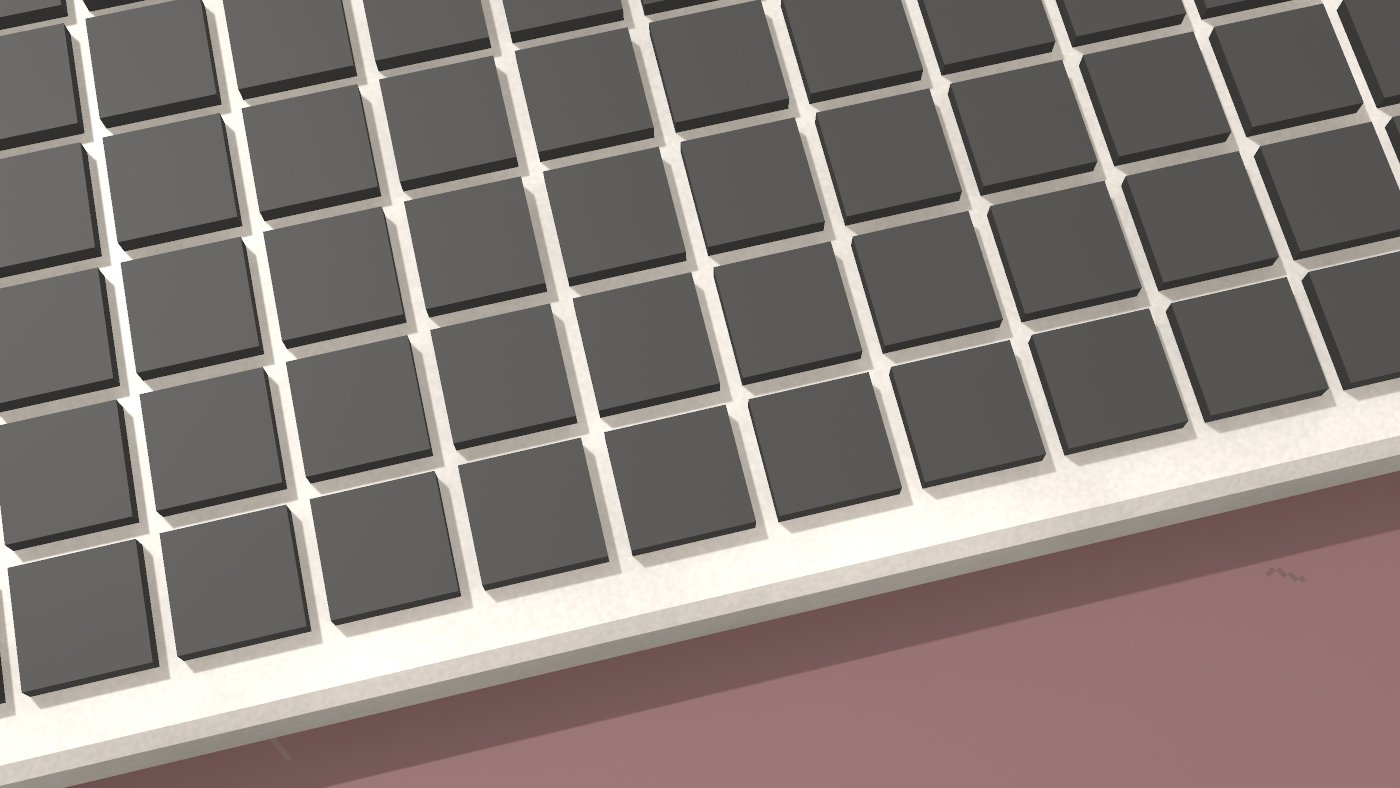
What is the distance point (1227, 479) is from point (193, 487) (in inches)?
5.19

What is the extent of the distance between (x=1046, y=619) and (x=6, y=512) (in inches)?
5.30

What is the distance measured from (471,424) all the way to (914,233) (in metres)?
0.064

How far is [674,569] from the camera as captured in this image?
0.745ft

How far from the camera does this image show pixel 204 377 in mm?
236

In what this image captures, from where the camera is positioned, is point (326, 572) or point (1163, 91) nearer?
point (326, 572)

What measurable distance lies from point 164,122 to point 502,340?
0.059 m

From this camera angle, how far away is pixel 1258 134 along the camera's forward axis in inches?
9.74

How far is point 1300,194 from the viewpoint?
0.241 meters

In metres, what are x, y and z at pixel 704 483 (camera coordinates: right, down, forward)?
(0.001, 0.011, 0.228)

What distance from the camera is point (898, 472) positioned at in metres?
0.231

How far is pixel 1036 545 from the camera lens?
9.18 inches

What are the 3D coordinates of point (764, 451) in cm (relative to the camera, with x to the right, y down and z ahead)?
(0.8, 0.7, 22.9)

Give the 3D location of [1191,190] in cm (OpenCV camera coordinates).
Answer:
(6.6, -2.7, 24.1)

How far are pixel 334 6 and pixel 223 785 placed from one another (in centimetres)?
10.7

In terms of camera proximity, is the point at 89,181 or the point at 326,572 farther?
the point at 89,181

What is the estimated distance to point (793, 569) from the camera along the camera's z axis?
0.227m

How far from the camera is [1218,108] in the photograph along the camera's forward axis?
24.5cm

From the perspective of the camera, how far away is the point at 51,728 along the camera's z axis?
220 mm

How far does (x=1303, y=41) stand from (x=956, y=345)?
0.066 meters

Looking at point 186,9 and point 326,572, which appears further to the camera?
point 186,9
